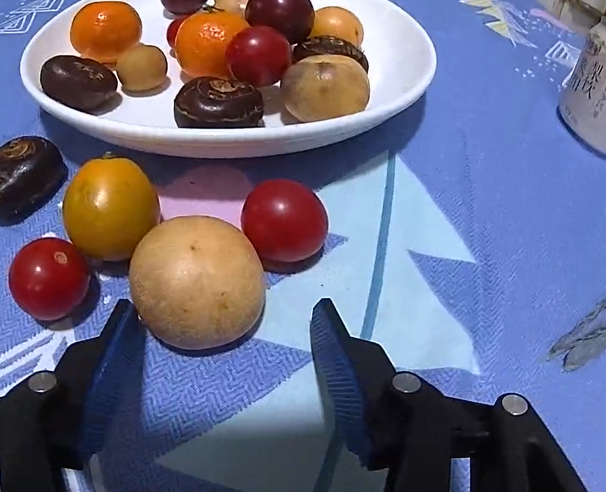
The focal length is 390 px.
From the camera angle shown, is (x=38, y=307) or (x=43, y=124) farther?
(x=43, y=124)

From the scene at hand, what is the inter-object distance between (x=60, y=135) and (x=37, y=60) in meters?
0.054

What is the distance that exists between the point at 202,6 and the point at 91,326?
25.2 centimetres

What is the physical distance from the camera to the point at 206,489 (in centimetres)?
9.9

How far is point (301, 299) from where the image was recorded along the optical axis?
0.142m

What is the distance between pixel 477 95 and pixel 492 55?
9.1cm

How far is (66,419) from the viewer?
6.3 cm

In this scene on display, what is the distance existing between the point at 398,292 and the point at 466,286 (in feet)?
0.105

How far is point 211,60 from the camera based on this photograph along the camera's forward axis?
0.586ft

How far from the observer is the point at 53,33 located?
0.192 m

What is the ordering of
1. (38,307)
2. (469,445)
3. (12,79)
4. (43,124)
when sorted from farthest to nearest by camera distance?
(12,79) > (43,124) > (38,307) > (469,445)

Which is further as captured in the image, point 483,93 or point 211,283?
point 483,93

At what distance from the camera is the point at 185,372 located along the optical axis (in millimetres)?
121

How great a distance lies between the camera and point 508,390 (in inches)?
4.98

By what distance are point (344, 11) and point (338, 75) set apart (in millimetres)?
101

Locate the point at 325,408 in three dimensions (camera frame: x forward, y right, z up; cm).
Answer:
(12.0, 0.9, -5.3)

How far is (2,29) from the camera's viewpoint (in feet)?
0.887

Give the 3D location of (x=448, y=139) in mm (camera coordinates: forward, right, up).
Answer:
(208, 86, 58)

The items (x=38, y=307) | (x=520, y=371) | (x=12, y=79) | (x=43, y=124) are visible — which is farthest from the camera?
(x=12, y=79)

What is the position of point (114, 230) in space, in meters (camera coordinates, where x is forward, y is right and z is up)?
(0.121, -0.064, 0.005)

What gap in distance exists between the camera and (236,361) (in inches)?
4.94

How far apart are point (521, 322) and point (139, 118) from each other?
0.203m

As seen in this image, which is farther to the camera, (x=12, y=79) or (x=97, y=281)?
(x=12, y=79)
